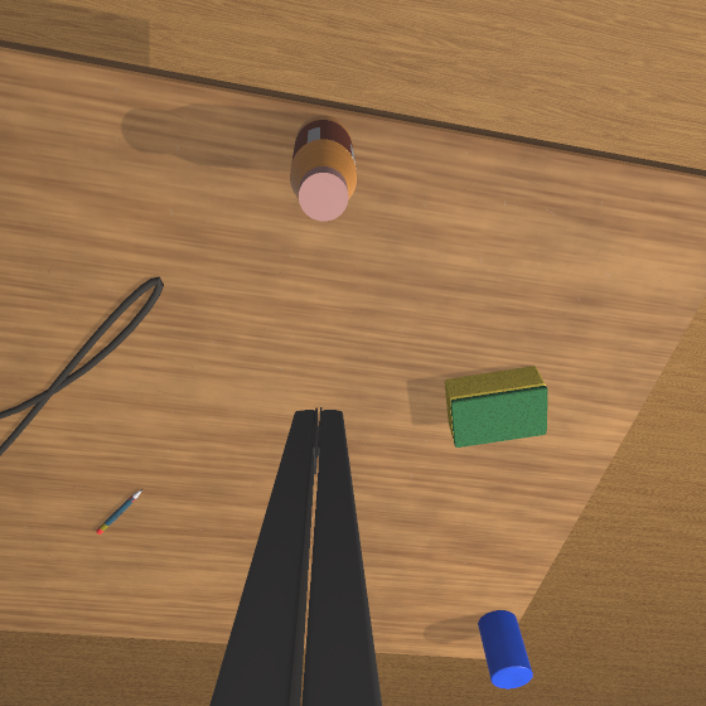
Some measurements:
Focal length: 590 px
Q1. Do I correct left or right to get aligned with the sponge? Tell me briefly.
A1. Hmm, right.

Q2. Do I correct left or right to get aligned with the spot at pixel (262, 289)? Tell me briefly.
A2. Hmm, left.

Q3. Do I correct left or right to get aligned with the spot at pixel (520, 154)? Tell me briefly.
A3. Hmm, right.

Q4. Do I correct left or right to get aligned with the spot at pixel (305, 380)? Tell me briefly.
A4. Hmm, left.

Q5. Determine whether the bottle is within 0.3 m of the end-effector fingertips. Write 1 for yes and 0 for no.
A5. 1

